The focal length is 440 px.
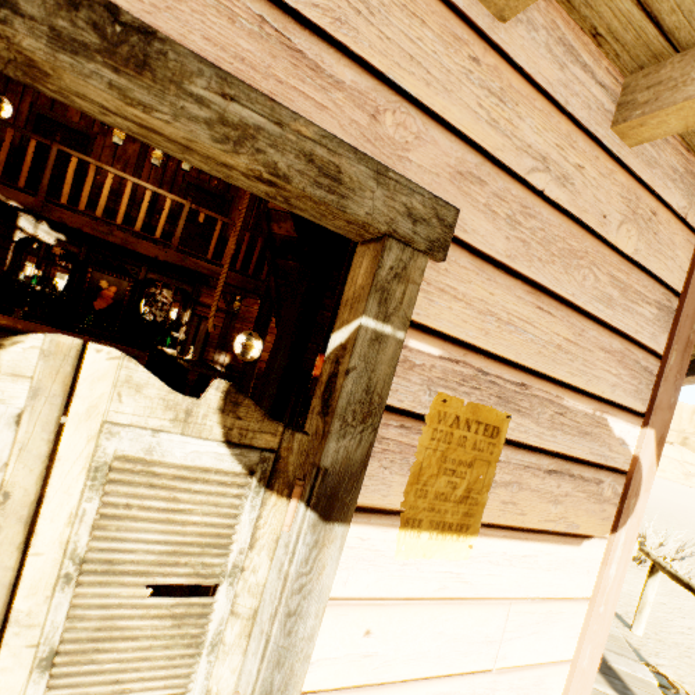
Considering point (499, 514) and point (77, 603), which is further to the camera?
point (499, 514)

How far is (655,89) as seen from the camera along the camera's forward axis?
4.82 feet

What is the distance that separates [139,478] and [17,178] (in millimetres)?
11404

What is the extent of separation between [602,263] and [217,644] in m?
1.72

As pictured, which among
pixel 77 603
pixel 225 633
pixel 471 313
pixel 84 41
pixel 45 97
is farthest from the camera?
pixel 45 97

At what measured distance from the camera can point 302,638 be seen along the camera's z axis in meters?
1.13

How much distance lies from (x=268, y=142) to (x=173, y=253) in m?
8.99

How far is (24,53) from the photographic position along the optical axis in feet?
2.63

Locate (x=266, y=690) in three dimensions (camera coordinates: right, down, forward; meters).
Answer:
(-0.21, 0.90, 1.09)

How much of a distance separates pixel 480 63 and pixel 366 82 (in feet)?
1.26

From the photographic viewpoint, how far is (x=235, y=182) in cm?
111

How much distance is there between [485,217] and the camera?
1.34m

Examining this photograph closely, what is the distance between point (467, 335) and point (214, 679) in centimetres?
116

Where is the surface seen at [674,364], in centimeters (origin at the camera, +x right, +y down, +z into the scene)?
(139, 8, 188)

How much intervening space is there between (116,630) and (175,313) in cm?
948

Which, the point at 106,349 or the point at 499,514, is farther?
the point at 499,514

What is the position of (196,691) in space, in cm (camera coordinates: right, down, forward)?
(-38, 87, 106)

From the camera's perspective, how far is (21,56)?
816 mm

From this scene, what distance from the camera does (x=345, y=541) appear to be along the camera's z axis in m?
1.17

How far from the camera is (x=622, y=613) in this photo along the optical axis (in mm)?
6099

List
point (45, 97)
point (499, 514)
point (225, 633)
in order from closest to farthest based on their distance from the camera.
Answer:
point (225, 633)
point (499, 514)
point (45, 97)

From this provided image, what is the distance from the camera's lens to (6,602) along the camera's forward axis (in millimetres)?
862

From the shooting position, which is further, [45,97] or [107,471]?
[45,97]
